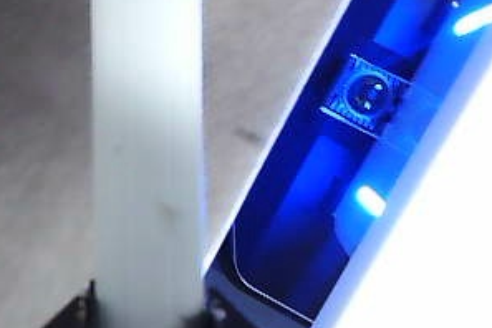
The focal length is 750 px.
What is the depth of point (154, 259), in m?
0.12
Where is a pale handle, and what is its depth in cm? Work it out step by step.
Position in the image: (144, 95)
Edge pixels: (94, 162), (203, 162)
Apparent size = 203 − 94 = 109 px
Physical size ≈ 1.7 cm
Distance from the camera = focal length × physical size ÷ apparent size = 750 × 1.7 ÷ 109 = 11.7 cm
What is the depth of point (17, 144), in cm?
25.5
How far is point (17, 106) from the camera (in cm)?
25.4
